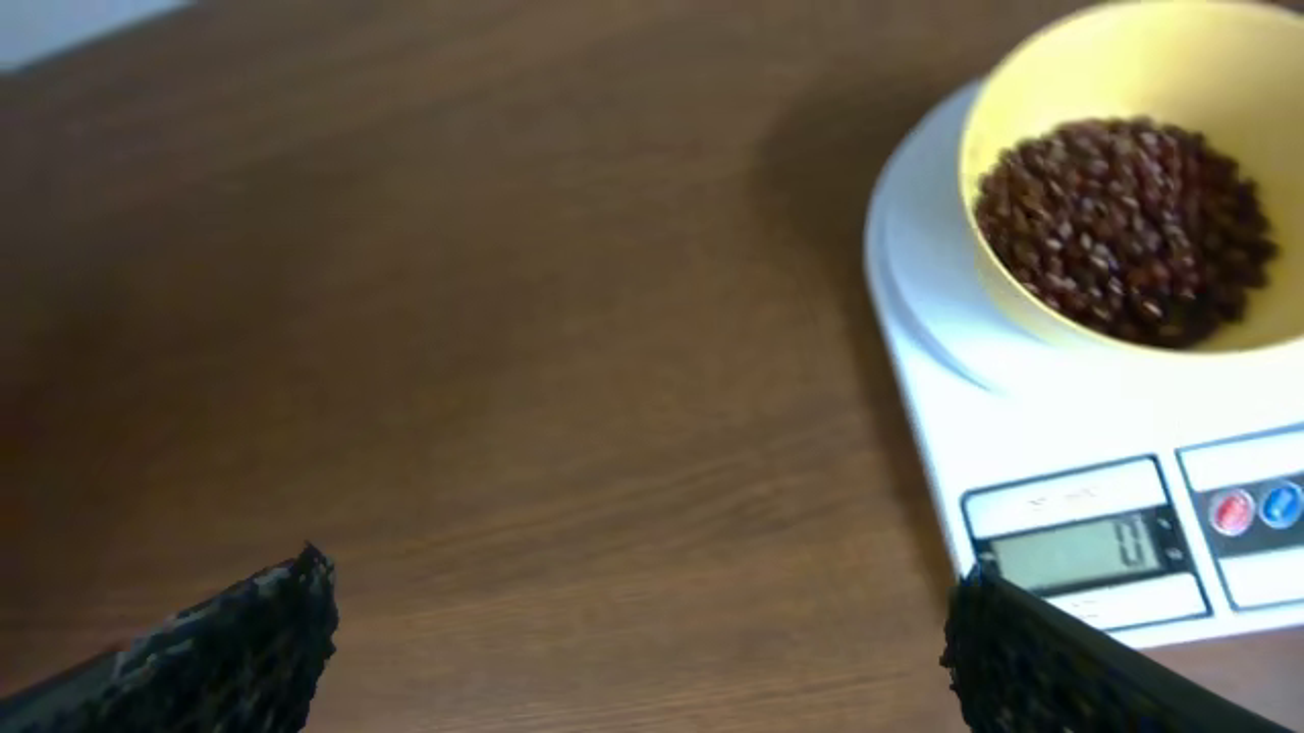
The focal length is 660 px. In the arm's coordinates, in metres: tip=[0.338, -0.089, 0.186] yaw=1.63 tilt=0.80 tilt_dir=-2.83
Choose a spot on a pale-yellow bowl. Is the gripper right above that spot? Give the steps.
Pale-yellow bowl: at (1192, 62)
Going straight down, the gripper lands at: (762, 589)
Error right in the picture: about 0.156 m
Error up in the picture: about 0.168 m
Picture right, in the arm's axes = (cos(yaw), sin(yaw)) = (cos(1.63), sin(1.63)) = (-0.059, 0.998)
Picture up, in the arm's axes = (-sin(yaw), cos(yaw)) = (-0.998, -0.059)
Move = error right * picture right + error up * picture up = 0.156 * (-0.059, 0.998) + 0.168 * (-0.998, -0.059) = (-0.177, 0.146) m
Target = tip + move = (0.338, -0.089) + (-0.177, 0.146) = (0.161, 0.057) m
Length of the move = sqrt((-0.177)^2 + 0.146^2) = 0.229 m
Lined up (within 0.02 m)? 0.229 >= 0.02, so no
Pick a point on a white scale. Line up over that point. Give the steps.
White scale: at (1115, 489)
Going straight down, the gripper lands at: (762, 589)
Error right in the picture: about 0.127 m
Error up in the picture: about 0.035 m
Picture right, in the arm's axes = (cos(yaw), sin(yaw)) = (cos(1.63), sin(1.63)) = (-0.059, 0.998)
Picture up, in the arm's axes = (-sin(yaw), cos(yaw)) = (-0.998, -0.059)
Move = error right * picture right + error up * picture up = 0.127 * (-0.059, 0.998) + 0.035 * (-0.998, -0.059) = (-0.042, 0.125) m
Target = tip + move = (0.338, -0.089) + (-0.042, 0.125) = (0.296, 0.036) m
Length of the move = sqrt((-0.042)^2 + 0.125^2) = 0.132 m
Already lined up (within 0.02 m)? 0.132 >= 0.02, so no
